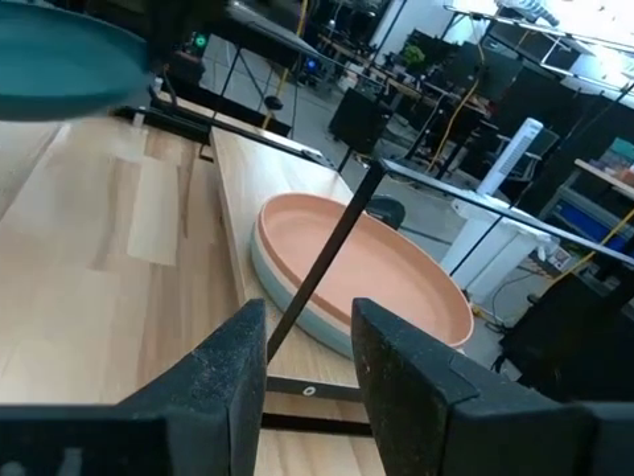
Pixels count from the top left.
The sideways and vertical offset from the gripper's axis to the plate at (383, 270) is 3 inches right and 4 inches down.
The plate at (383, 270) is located 12 inches from the end effector's fingertips.
